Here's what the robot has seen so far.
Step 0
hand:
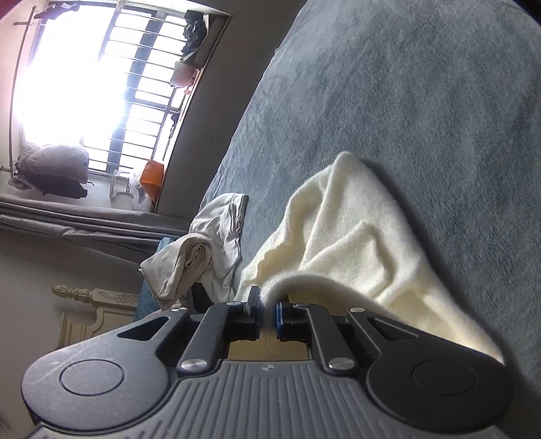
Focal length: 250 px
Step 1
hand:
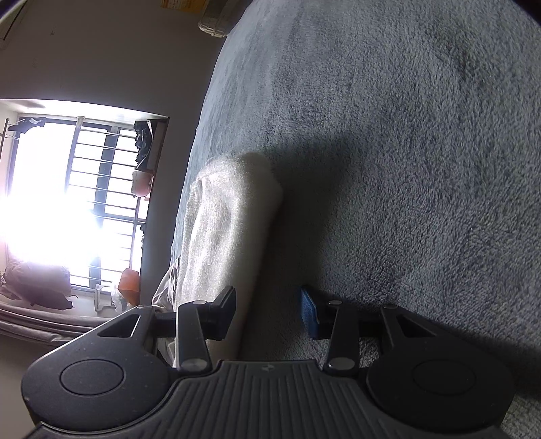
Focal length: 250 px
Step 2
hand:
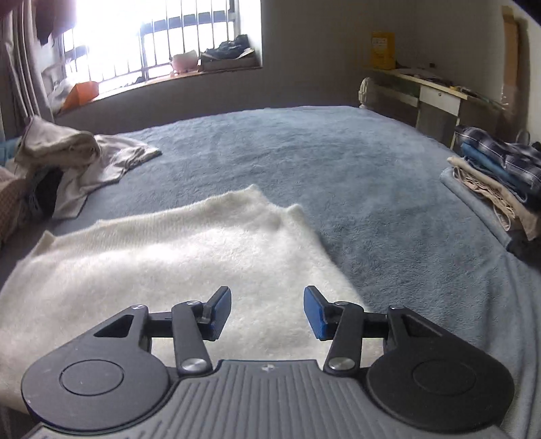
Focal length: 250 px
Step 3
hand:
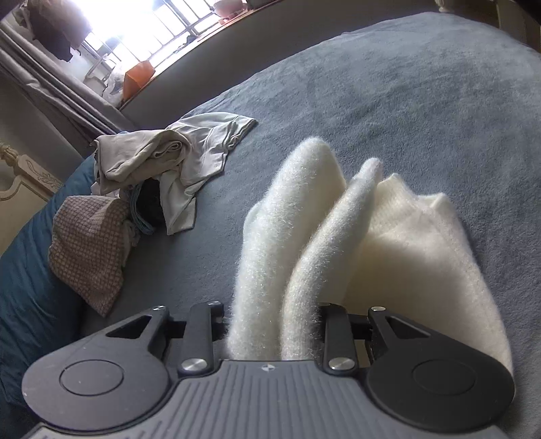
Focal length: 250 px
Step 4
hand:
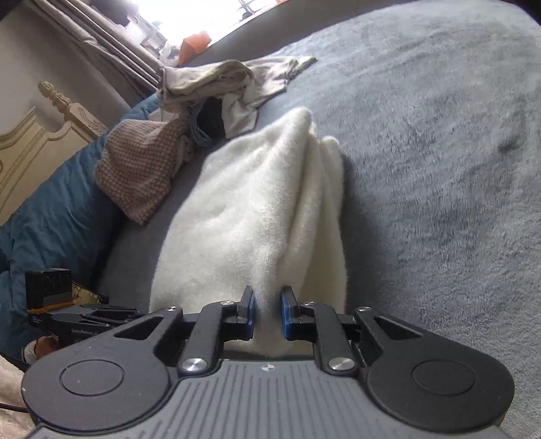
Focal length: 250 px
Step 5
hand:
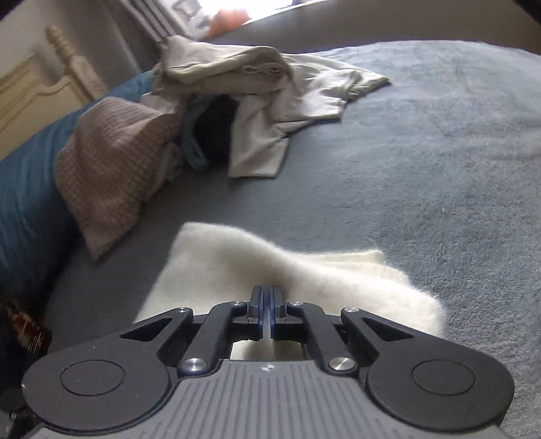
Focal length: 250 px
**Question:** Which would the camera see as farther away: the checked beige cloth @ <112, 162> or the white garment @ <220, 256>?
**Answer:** The checked beige cloth.

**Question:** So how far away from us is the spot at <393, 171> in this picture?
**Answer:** 22.0 cm.

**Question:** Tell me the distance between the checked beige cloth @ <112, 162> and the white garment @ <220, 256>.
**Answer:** 34.0 cm.

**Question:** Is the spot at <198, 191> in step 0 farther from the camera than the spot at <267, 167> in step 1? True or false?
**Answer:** True.

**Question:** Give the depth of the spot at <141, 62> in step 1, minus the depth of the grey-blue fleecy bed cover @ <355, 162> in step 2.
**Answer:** 67.1 cm.

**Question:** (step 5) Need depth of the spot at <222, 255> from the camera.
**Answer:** 17.8 cm.

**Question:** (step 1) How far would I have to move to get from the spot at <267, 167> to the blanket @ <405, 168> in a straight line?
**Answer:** 10.5 cm.

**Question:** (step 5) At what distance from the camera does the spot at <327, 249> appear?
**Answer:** 20.1 cm.

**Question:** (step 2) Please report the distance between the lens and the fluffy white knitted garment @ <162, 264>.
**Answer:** 24.1 cm.

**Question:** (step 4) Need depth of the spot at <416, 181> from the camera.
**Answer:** 21.8 cm.

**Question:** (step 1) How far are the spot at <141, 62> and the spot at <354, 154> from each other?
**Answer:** 166.0 cm.

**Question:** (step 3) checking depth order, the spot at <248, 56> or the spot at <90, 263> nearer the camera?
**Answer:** The spot at <90, 263>.

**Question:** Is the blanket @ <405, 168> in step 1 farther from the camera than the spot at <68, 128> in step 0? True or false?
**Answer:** False.

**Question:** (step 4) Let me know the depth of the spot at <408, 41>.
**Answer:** 34.9 cm.

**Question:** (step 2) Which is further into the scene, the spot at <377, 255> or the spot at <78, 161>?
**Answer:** The spot at <78, 161>.

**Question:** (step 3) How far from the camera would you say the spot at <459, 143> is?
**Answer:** 27.0 cm.

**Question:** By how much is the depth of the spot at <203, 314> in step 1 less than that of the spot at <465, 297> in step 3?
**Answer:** 7.3 cm.

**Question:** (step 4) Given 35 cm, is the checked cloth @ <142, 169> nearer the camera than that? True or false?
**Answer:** False.

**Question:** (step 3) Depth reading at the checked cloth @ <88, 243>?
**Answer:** 52.1 cm.

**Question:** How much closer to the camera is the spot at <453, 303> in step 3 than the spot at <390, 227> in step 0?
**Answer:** 5.7 cm.

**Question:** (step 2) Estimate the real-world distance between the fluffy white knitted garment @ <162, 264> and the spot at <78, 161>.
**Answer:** 46.2 cm.

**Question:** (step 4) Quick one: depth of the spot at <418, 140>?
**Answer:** 23.8 cm.

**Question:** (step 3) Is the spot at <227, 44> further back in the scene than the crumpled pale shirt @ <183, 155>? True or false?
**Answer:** True.

